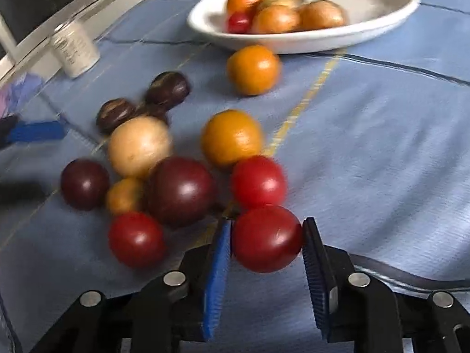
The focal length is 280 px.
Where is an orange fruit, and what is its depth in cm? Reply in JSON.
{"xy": [253, 68], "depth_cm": 19.6}
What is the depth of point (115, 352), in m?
0.057
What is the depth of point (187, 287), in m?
0.076
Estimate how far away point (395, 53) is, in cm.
22.1
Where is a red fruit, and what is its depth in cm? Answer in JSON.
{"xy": [266, 239], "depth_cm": 11.0}
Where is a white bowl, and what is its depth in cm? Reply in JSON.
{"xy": [400, 13], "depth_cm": 19.8}
